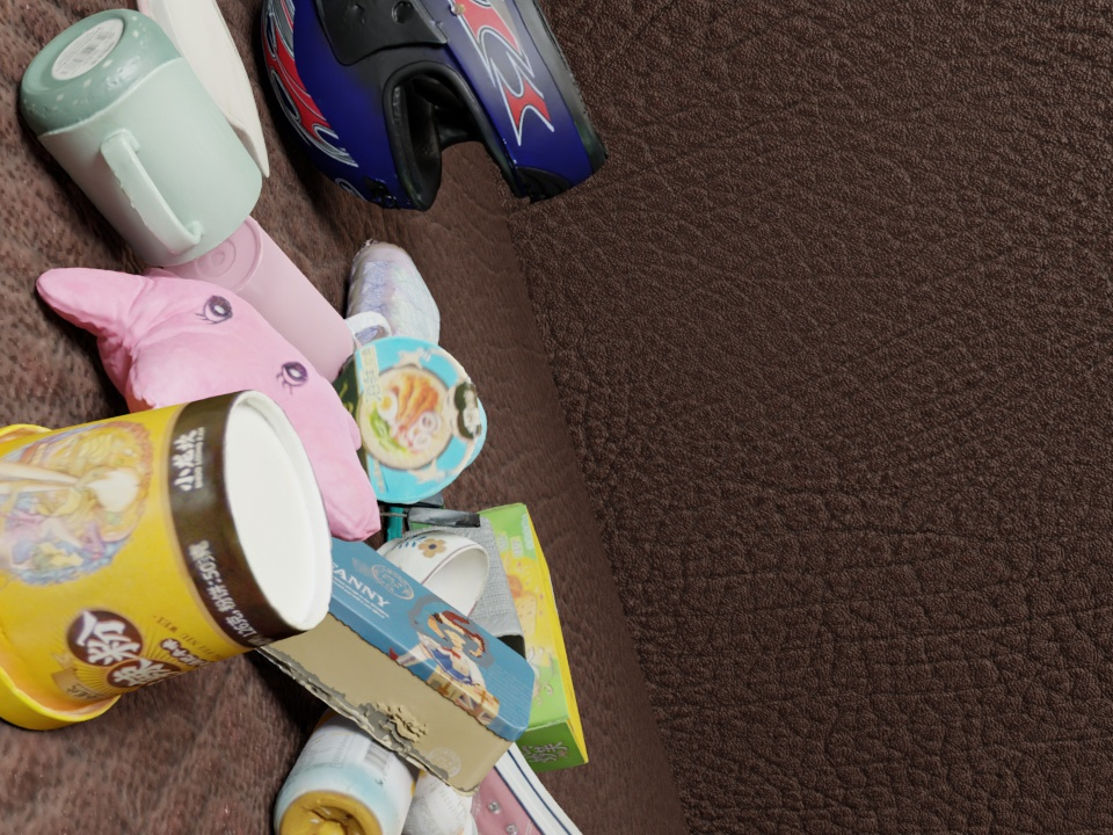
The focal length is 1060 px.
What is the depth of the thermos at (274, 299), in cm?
70.2
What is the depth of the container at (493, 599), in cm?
89.2
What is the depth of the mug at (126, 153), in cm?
53.3
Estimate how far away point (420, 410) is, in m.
0.705
